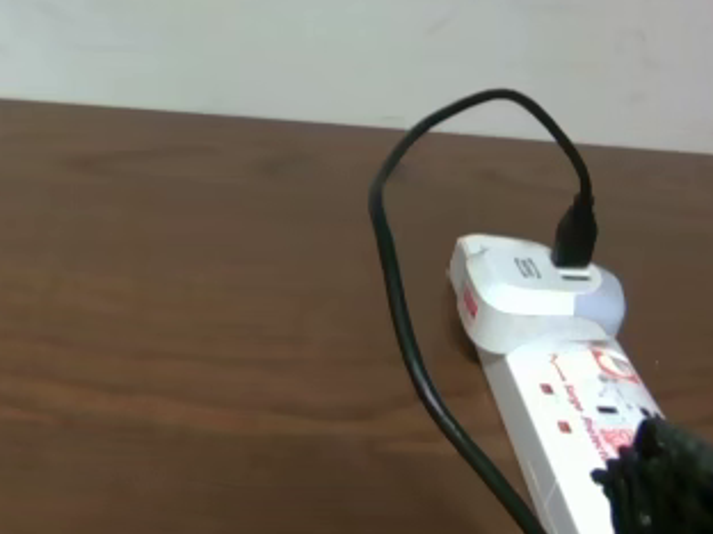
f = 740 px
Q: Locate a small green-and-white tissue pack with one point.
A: Not in frame.
Q: Point to a power strip, then give the depth in mm.
A: (x=583, y=427), 324 millimetres
Q: Locate the white adapter with one point.
A: (x=538, y=286)
